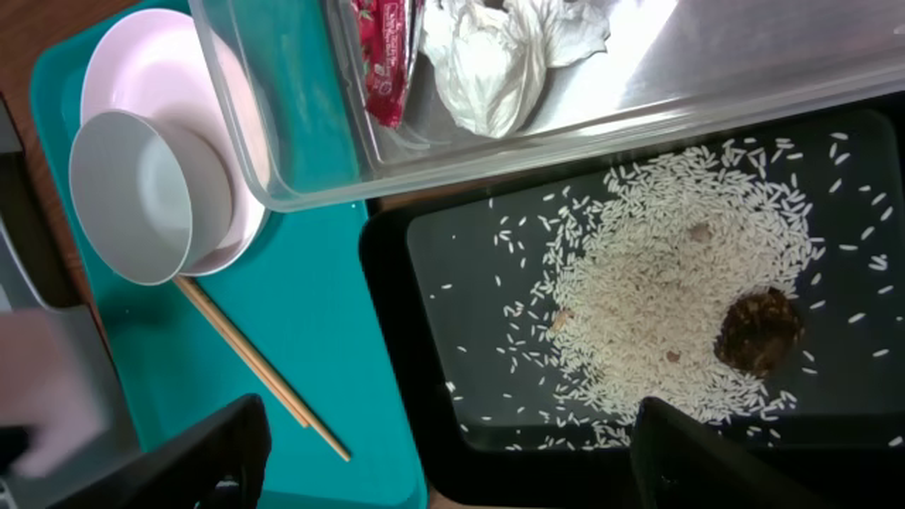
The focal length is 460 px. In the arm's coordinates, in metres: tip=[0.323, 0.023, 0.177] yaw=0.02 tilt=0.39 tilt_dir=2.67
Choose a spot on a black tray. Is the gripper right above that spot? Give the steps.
Black tray: at (846, 417)
Where the gripper would land: (560, 241)
Offset right in the picture ≈ 0.146 m
Offset up in the picture ≈ -0.078 m
Picture right, in the arm's axes = (cos(yaw), sin(yaw)) = (cos(0.02), sin(0.02)) = (1.000, 0.020)
Picture up, in the arm's axes = (-sin(yaw), cos(yaw)) = (-0.020, 1.000)
Move = offset right · picture right + offset up · picture up = 0.146 · (1.000, 0.020) + (-0.078) · (-0.020, 1.000) = (0.148, -0.075) m
Goal = tip + move = (0.323, 0.023) + (0.148, -0.075) = (0.471, -0.052) m
Distance to move = √(0.148² + (-0.075)²) = 0.166 m
Lined up (within 0.02 m)? 0.166 ≥ 0.02, so no
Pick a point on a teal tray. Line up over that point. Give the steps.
Teal tray: at (290, 291)
Where the gripper would land: (560, 241)
Offset right in the picture ≈ -0.195 m
Offset up in the picture ≈ -0.056 m
Picture right, in the arm's axes = (cos(yaw), sin(yaw)) = (cos(0.02), sin(0.02)) = (1.000, 0.020)
Picture up, in the arm's axes = (-sin(yaw), cos(yaw)) = (-0.020, 1.000)
Move = offset right · picture right + offset up · picture up = -0.195 · (1.000, 0.020) + (-0.056) · (-0.020, 1.000) = (-0.194, -0.060) m
Goal = tip + move = (0.323, 0.023) + (-0.194, -0.060) = (0.129, -0.037) m
Distance to move = √((-0.194)² + (-0.060)²) = 0.203 m
Lined up already (within 0.02 m)? 0.203 ≥ 0.02, so no
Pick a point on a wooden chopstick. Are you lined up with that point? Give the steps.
Wooden chopstick: at (195, 296)
Where the gripper would land: (560, 241)
Offset right in the picture ≈ -0.286 m
Offset up in the picture ≈ -0.069 m
Picture right, in the arm's axes = (cos(yaw), sin(yaw)) = (cos(0.02), sin(0.02)) = (1.000, 0.020)
Picture up, in the arm's axes = (-sin(yaw), cos(yaw)) = (-0.020, 1.000)
Move = offset right · picture right + offset up · picture up = -0.286 · (1.000, 0.020) + (-0.069) · (-0.020, 1.000) = (-0.285, -0.075) m
Goal = tip + move = (0.323, 0.023) + (-0.285, -0.075) = (0.038, -0.052) m
Distance to move = √((-0.285)² + (-0.075)²) = 0.295 m
Lined up (within 0.02 m)? 0.295 ≥ 0.02, so no
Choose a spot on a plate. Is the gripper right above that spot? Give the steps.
Plate: at (146, 77)
Where the gripper would land: (560, 241)
Offset right in the picture ≈ -0.306 m
Offset up in the picture ≈ 0.100 m
Picture right, in the arm's axes = (cos(yaw), sin(yaw)) = (cos(0.02), sin(0.02)) = (1.000, 0.020)
Picture up, in the arm's axes = (-sin(yaw), cos(yaw)) = (-0.020, 1.000)
Move = offset right · picture right + offset up · picture up = -0.306 · (1.000, 0.020) + 0.100 · (-0.020, 1.000) = (-0.308, 0.094) m
Goal = tip + move = (0.323, 0.023) + (-0.308, 0.094) = (0.015, 0.117) m
Distance to move = √((-0.308)² + 0.094²) = 0.322 m
Lined up (within 0.02 m)? 0.322 ≥ 0.02, so no
